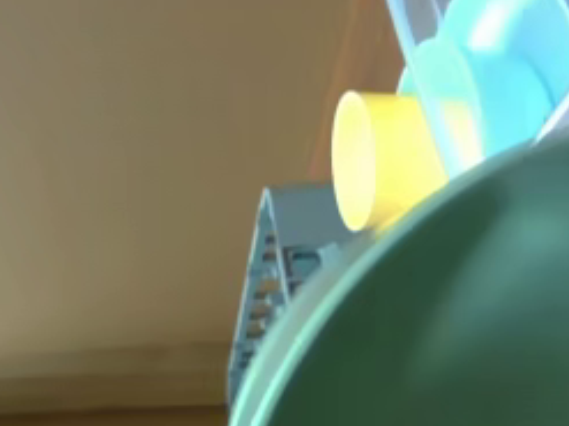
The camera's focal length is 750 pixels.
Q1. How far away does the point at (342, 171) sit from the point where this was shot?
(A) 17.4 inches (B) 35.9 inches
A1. A

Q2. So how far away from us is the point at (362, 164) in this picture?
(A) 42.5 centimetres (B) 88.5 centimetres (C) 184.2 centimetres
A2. A

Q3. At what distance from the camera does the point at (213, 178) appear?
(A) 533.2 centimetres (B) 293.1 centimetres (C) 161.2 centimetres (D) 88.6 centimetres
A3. D

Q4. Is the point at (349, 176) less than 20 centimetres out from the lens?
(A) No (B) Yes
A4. A

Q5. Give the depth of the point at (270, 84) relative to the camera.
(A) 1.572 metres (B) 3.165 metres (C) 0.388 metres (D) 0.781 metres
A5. D

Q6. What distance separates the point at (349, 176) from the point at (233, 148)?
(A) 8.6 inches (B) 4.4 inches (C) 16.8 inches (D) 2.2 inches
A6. C

